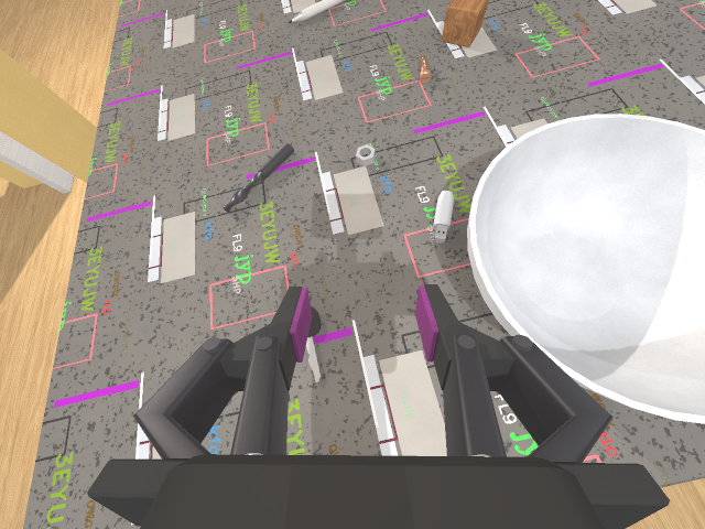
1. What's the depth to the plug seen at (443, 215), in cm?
20.7
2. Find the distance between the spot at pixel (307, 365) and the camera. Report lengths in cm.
19.1
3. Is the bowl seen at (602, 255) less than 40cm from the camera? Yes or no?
Yes
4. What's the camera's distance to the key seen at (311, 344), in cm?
19.4
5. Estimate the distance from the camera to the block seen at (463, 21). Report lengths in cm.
26.7
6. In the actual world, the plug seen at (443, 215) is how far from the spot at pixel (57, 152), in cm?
159.8
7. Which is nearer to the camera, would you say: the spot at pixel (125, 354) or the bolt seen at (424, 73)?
spot at pixel (125, 354)
